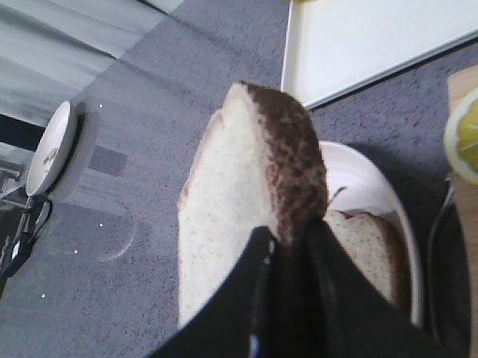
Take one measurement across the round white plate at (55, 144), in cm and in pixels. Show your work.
Actual size ≈ 19.3 cm
Edge pixels: (33, 195), (72, 105)
Size in the image = √((72 − 33)² + (195 − 105)²) = 98 px
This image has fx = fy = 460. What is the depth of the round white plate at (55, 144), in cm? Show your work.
Depth = focal length × actual size ÷ size in the image = 460 × 19.3 ÷ 98 = 90.6 cm
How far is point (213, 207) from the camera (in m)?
0.161
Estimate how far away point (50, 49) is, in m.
0.912
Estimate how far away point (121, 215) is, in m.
0.623
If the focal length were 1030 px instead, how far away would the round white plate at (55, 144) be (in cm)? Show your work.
Depth = focal length × actual size ÷ size in the image = 1030 × 19.3 ÷ 98 = 202.8 cm
